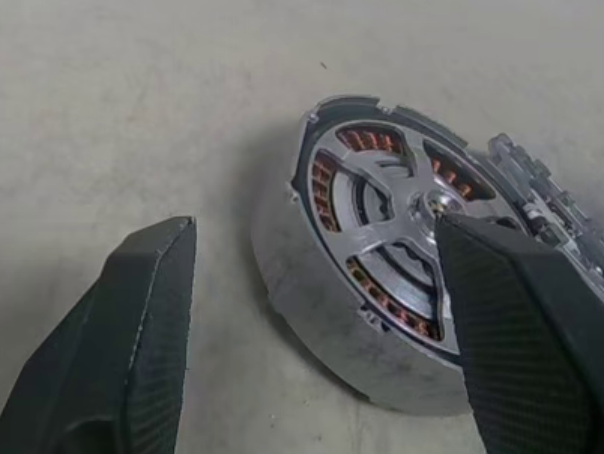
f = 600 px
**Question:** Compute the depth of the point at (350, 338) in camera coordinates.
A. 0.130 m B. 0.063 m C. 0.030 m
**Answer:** A

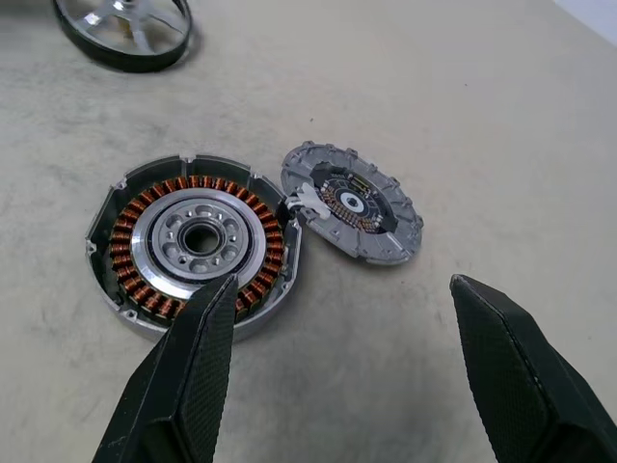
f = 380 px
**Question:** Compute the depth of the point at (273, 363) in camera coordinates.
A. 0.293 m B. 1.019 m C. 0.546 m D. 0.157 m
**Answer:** D

